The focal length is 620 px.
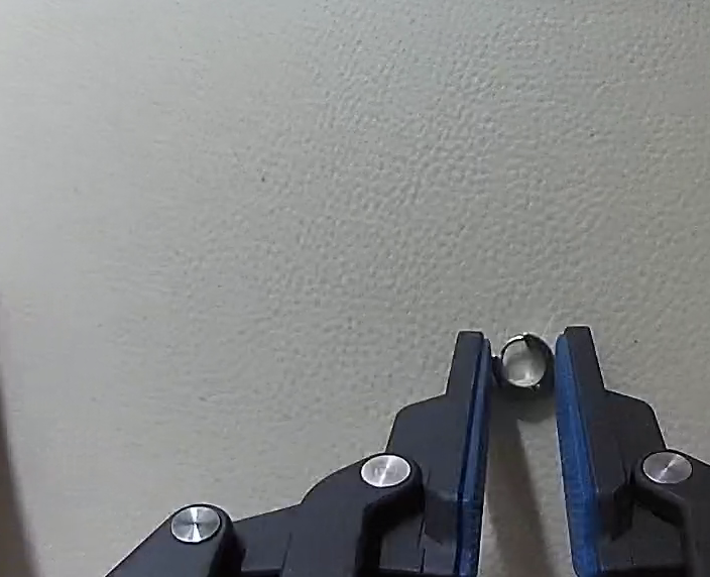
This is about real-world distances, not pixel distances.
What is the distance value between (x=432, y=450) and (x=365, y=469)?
0.47 inches

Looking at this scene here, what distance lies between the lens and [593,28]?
125mm

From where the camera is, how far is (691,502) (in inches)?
2.66

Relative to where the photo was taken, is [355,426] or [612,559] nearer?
[612,559]

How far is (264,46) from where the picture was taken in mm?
148

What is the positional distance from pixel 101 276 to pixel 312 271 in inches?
2.36

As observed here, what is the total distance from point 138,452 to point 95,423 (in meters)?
0.01

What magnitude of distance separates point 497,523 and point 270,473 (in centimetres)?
5.0

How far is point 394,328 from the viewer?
0.429 feet

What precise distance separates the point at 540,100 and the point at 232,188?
7.4 cm

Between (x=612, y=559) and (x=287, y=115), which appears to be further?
(x=287, y=115)

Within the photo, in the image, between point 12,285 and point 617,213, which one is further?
point 12,285

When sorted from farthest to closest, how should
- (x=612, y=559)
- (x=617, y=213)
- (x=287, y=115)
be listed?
(x=287, y=115) → (x=617, y=213) → (x=612, y=559)

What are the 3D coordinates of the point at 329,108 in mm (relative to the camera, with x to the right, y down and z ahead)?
(-7, -41, 141)

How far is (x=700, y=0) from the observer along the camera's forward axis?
0.12m

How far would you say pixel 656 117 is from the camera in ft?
0.39

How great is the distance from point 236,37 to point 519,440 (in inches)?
4.67

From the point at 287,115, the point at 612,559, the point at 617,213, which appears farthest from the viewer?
the point at 287,115

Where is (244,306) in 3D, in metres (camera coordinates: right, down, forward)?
(-0.025, 0.004, 0.141)

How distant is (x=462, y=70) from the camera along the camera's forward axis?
0.13 metres

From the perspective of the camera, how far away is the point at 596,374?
10.0cm

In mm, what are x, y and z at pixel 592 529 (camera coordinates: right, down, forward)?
(29, 32, 73)

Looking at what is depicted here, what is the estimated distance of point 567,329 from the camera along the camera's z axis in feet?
0.38
